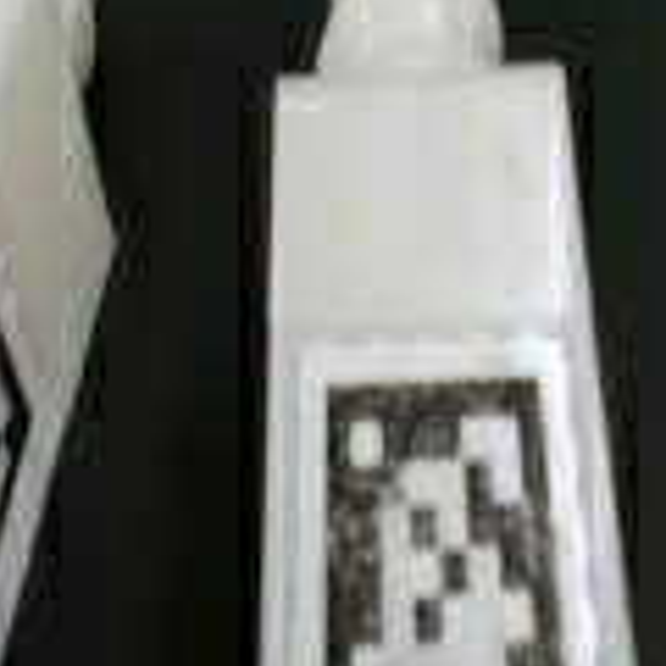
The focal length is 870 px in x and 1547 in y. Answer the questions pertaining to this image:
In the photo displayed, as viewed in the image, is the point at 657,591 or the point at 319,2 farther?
the point at 319,2

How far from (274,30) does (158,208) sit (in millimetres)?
26

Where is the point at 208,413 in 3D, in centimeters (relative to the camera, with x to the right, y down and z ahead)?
(-1.6, 0.6, 11.6)

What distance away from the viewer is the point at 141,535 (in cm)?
11.1

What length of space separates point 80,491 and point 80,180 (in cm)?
2.2

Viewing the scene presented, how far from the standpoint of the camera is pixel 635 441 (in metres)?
0.110

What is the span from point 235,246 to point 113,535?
29 mm

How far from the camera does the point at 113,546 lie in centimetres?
11.1

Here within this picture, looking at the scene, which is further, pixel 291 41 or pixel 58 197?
pixel 291 41

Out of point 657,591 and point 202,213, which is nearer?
point 657,591

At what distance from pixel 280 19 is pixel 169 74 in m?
0.018

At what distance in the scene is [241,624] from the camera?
0.106 metres

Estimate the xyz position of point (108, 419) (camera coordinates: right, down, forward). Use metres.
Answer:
(-0.029, 0.006, 0.117)

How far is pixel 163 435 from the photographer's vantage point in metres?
0.115

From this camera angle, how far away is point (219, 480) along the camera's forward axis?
11.3cm

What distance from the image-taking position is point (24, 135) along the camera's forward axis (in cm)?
10.3

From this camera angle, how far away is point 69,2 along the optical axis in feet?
0.387

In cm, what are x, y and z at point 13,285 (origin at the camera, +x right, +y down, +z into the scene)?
(-3.6, -0.3, 10.3)

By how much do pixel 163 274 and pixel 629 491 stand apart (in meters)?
0.065

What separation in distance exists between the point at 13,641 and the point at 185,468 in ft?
0.076

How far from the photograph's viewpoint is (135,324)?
12.2 cm
